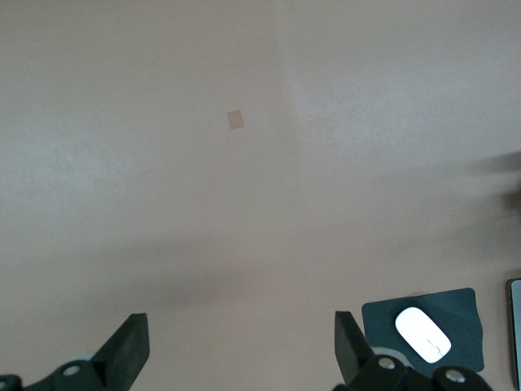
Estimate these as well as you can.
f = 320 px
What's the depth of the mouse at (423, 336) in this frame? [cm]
54.4
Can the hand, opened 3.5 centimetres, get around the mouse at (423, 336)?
No.
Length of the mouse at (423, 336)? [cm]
10.5
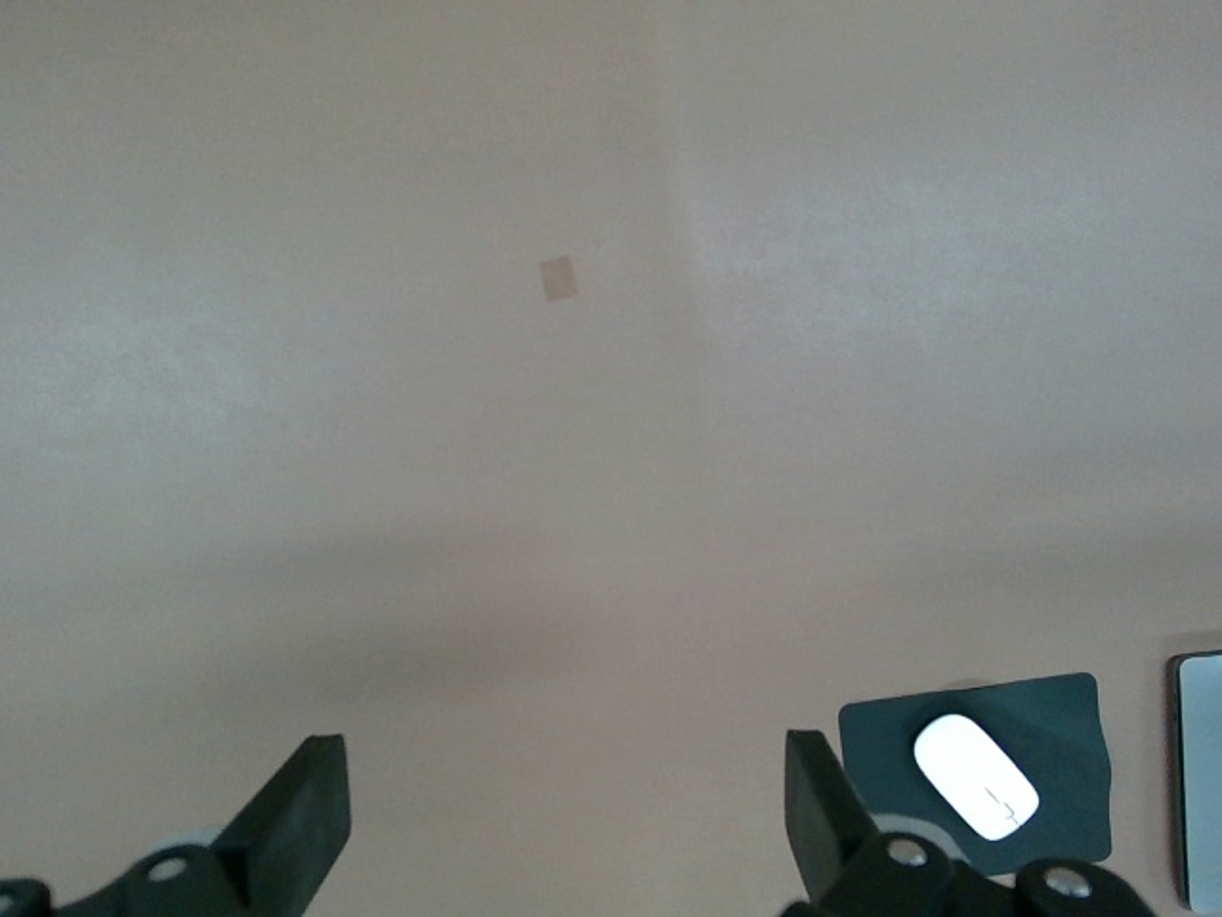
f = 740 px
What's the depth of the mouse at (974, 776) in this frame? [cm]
56.3
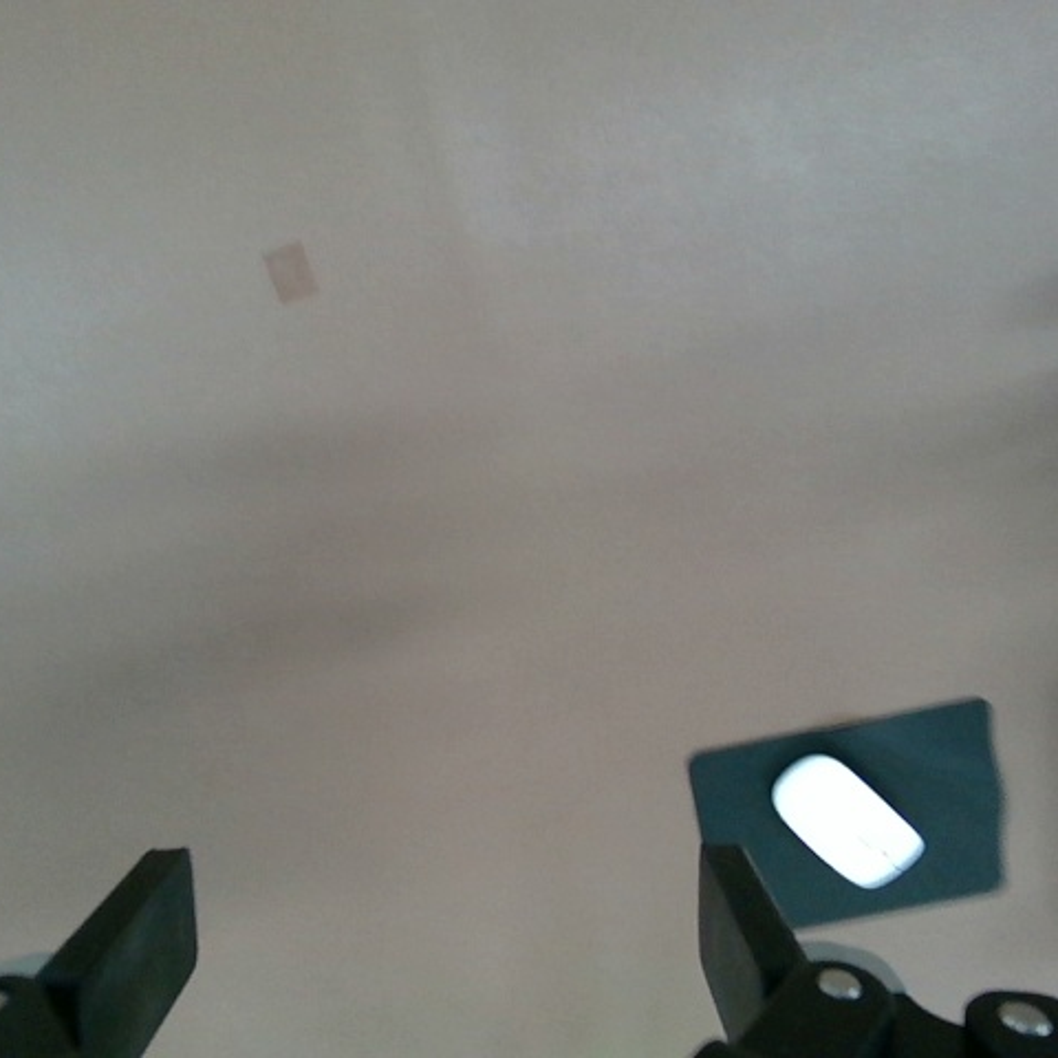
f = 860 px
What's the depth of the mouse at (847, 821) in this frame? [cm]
56.2
